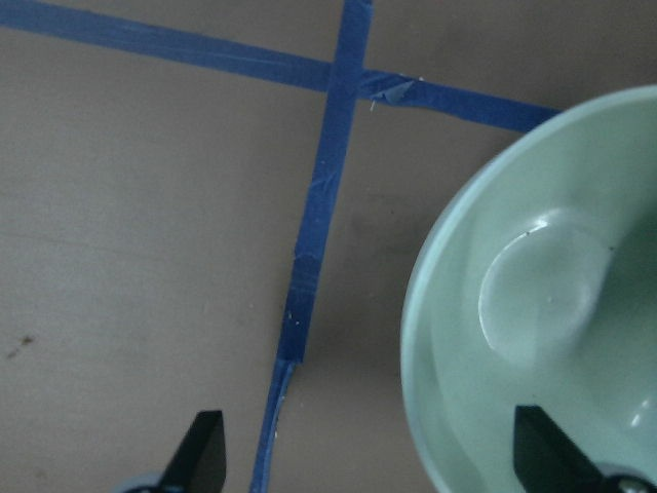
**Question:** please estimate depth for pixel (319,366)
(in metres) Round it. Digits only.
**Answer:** 0.18

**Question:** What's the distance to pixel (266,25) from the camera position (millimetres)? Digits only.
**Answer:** 160

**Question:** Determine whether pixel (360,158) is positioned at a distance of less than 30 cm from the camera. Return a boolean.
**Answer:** true

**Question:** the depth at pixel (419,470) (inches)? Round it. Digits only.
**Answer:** 7

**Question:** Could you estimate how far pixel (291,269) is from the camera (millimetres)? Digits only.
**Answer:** 173

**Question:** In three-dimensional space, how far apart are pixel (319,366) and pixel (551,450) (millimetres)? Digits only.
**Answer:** 85

